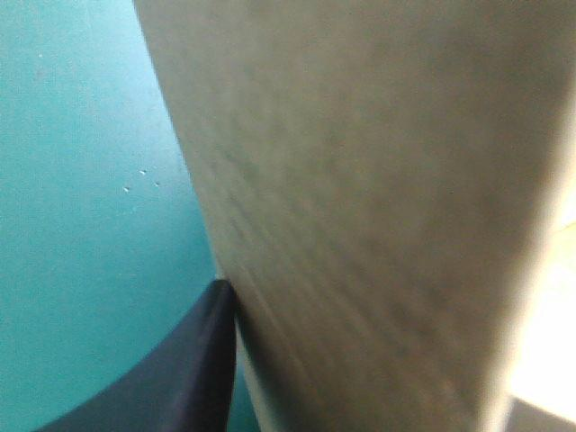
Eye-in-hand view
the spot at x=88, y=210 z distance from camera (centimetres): 24.9
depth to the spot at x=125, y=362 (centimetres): 25.6
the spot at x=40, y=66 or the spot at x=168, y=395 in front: spot at x=168, y=395
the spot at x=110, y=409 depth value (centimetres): 6.5
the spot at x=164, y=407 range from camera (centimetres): 6.4
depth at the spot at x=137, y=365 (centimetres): 7.8
